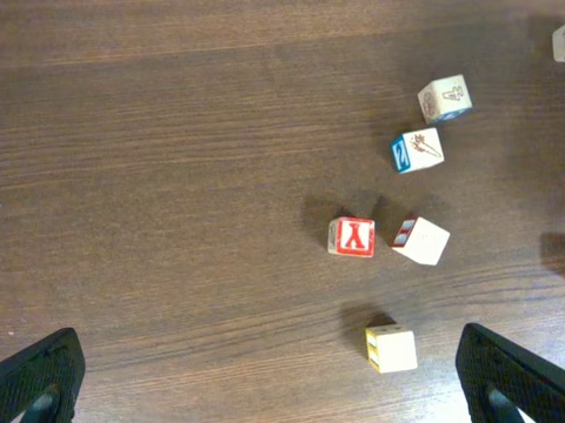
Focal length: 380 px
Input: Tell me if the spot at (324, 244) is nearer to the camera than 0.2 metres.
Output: no
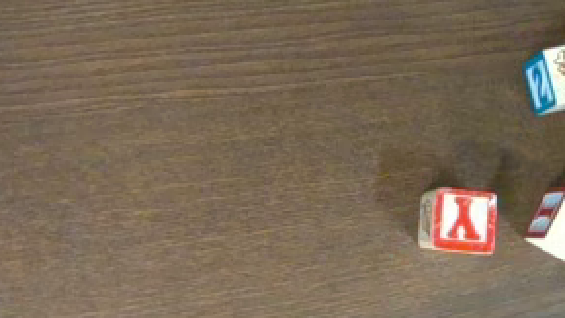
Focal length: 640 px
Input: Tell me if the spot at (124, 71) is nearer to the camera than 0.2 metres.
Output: no
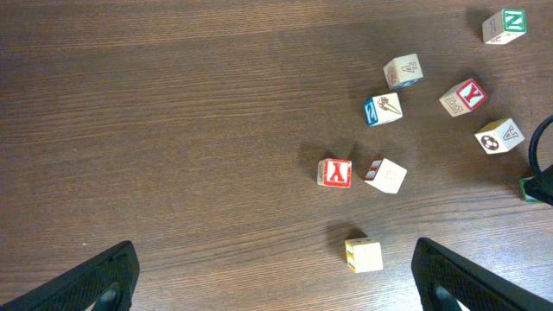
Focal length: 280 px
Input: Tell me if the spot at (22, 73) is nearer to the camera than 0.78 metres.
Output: yes
